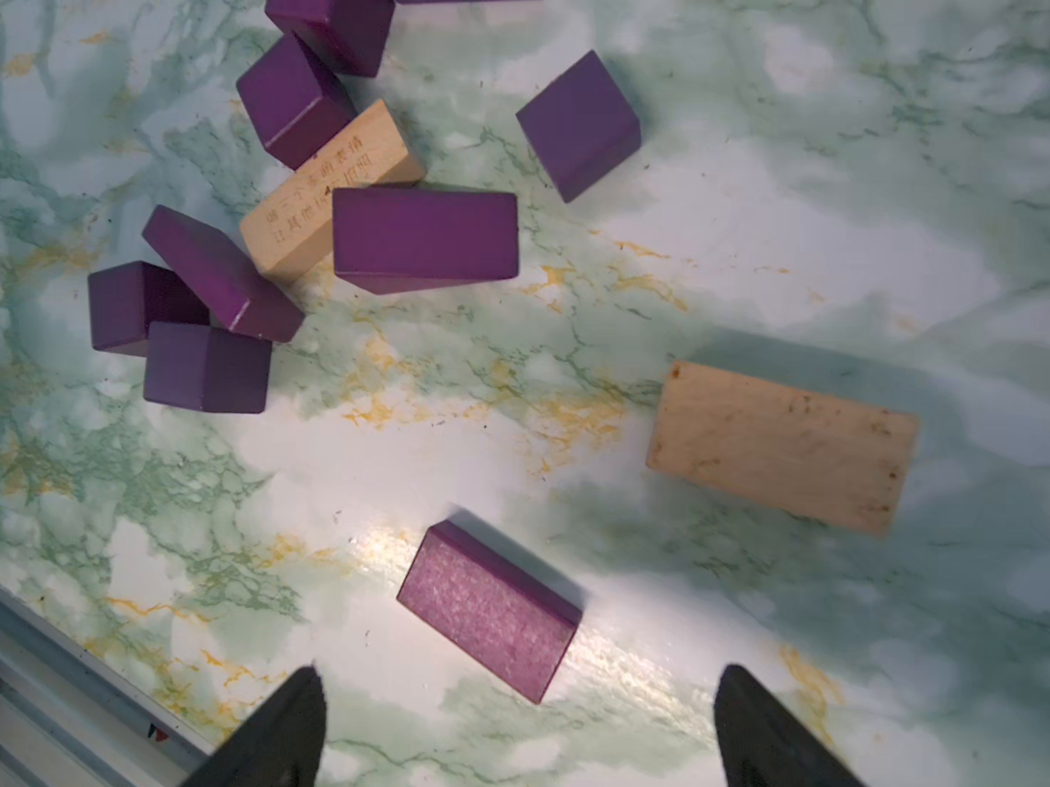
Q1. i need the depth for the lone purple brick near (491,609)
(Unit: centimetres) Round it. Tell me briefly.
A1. From the lens, the lone purple brick near (491,609) is about 16 centimetres away.

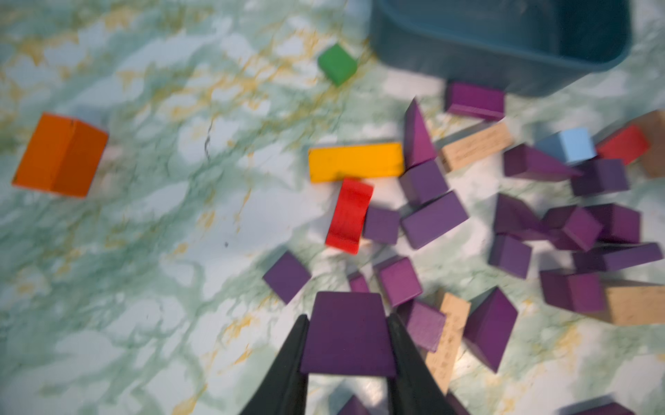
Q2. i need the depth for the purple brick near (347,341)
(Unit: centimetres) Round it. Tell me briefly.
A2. From the lens, the purple brick near (347,341) is about 8 centimetres away.

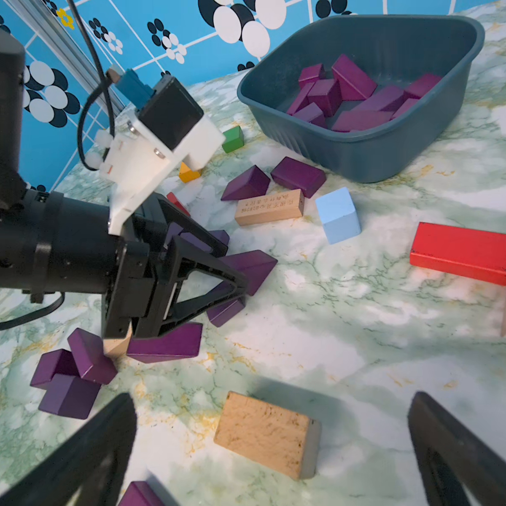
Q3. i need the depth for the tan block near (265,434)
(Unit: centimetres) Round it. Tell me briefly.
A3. From the lens, the tan block near (265,434) is about 17 centimetres away.

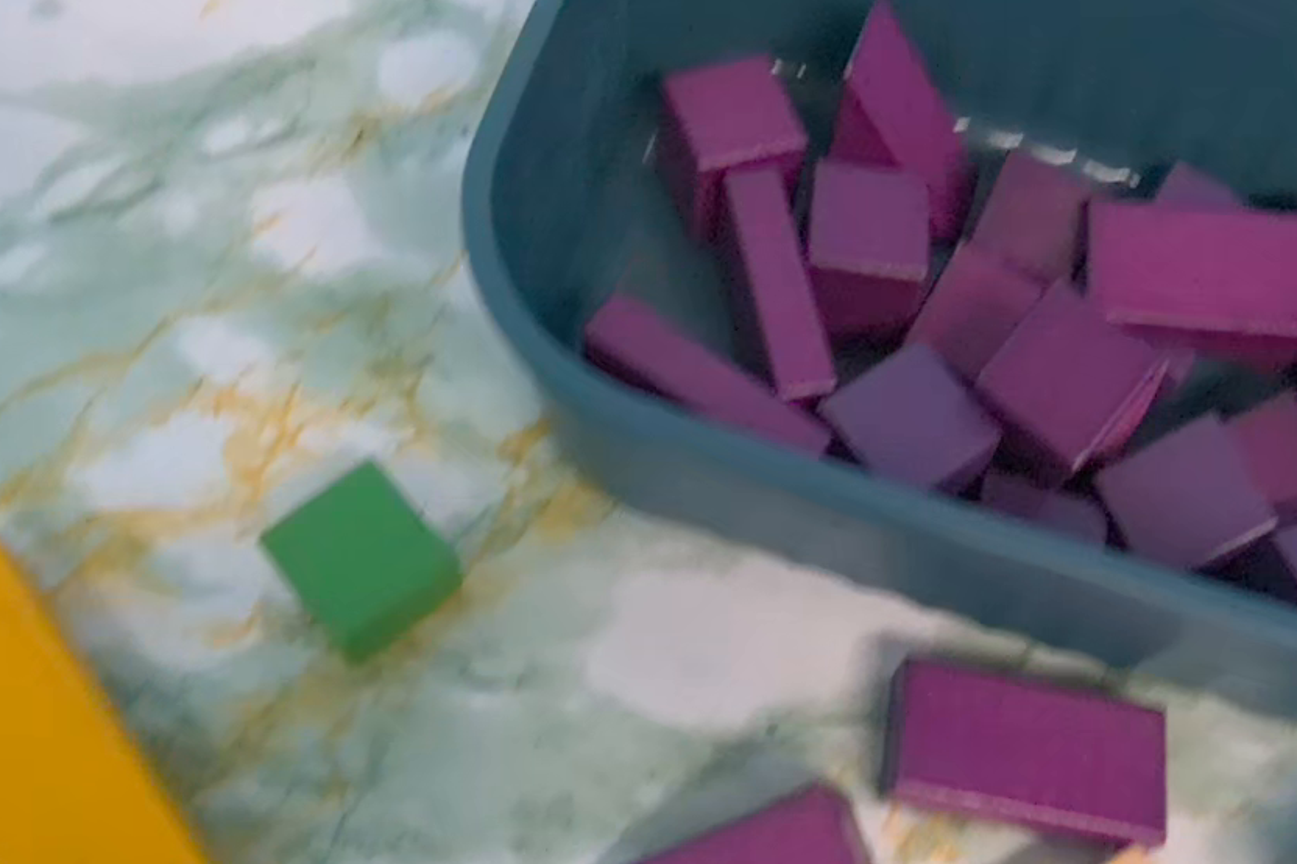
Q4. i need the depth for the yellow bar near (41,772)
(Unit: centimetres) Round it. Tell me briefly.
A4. From the lens, the yellow bar near (41,772) is about 20 centimetres away.

